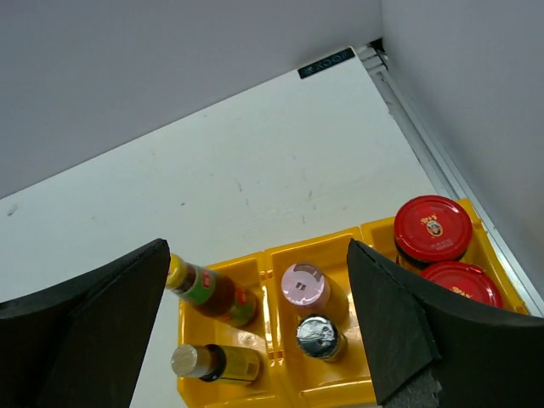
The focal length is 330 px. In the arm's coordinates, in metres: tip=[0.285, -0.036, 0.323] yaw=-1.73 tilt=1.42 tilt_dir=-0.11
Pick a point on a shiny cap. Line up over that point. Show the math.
Shiny cap: at (320, 337)
Where the gripper would land: (338, 328)
Error right in the picture: about -0.017 m
Error up in the picture: about -0.009 m
Picture right, in the arm's axes = (cos(yaw), sin(yaw)) = (cos(-1.73), sin(-1.73)) = (-0.159, -0.987)
Picture up, in the arm's axes = (-sin(yaw), cos(yaw)) = (0.987, -0.159)
Move = error right * picture right + error up * picture up = -0.017 * (-0.159, -0.987) + (-0.009) * (0.987, -0.159) = (-0.006, 0.018) m
Goal = tip + move = (0.285, -0.036) + (-0.006, 0.018) = (0.279, -0.018) m
Length of the move = sqrt((-0.006)^2 + 0.018^2) = 0.019 m
Lined up already (within 0.02 m)? 0.019 < 0.02, so yes
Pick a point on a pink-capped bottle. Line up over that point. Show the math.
Pink-capped bottle: at (305, 286)
Where the gripper would land: (338, 328)
Error right in the picture: about -0.029 m
Error up in the picture: about 0.042 m
Picture right, in the arm's axes = (cos(yaw), sin(yaw)) = (cos(-1.73), sin(-1.73)) = (-0.159, -0.987)
Picture up, in the arm's axes = (-sin(yaw), cos(yaw)) = (0.987, -0.159)
Move = error right * picture right + error up * picture up = -0.029 * (-0.159, -0.987) + 0.042 * (0.987, -0.159) = (0.046, 0.022) m
Goal = tip + move = (0.285, -0.036) + (0.046, 0.022) = (0.331, -0.014) m
Length of the move = sqrt(0.046^2 + 0.022^2) = 0.051 m
Lined up already (within 0.02 m)? 0.051 >= 0.02, so no
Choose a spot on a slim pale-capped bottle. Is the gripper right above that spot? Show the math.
Slim pale-capped bottle: at (205, 363)
Where the gripper would land: (338, 328)
Error right in the picture: about -0.124 m
Error up in the picture: about -0.031 m
Picture right, in the arm's axes = (cos(yaw), sin(yaw)) = (cos(-1.73), sin(-1.73)) = (-0.159, -0.987)
Picture up, in the arm's axes = (-sin(yaw), cos(yaw)) = (0.987, -0.159)
Move = error right * picture right + error up * picture up = -0.124 * (-0.159, -0.987) + (-0.031) * (0.987, -0.159) = (-0.011, 0.127) m
Goal = tip + move = (0.285, -0.036) + (-0.011, 0.127) = (0.274, 0.091) m
Length of the move = sqrt((-0.011)^2 + 0.127^2) = 0.127 m
Lined up (within 0.02 m)? 0.127 >= 0.02, so no
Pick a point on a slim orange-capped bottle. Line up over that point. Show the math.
Slim orange-capped bottle: at (208, 291)
Where the gripper would land: (338, 328)
Error right in the picture: about -0.129 m
Error up in the picture: about 0.039 m
Picture right, in the arm's axes = (cos(yaw), sin(yaw)) = (cos(-1.73), sin(-1.73)) = (-0.159, -0.987)
Picture up, in the arm's axes = (-sin(yaw), cos(yaw)) = (0.987, -0.159)
Move = error right * picture right + error up * picture up = -0.129 * (-0.159, -0.987) + 0.039 * (0.987, -0.159) = (0.059, 0.121) m
Goal = tip + move = (0.285, -0.036) + (0.059, 0.121) = (0.344, 0.085) m
Length of the move = sqrt(0.059^2 + 0.121^2) = 0.135 m
Lined up already (within 0.02 m)? 0.135 >= 0.02, so no
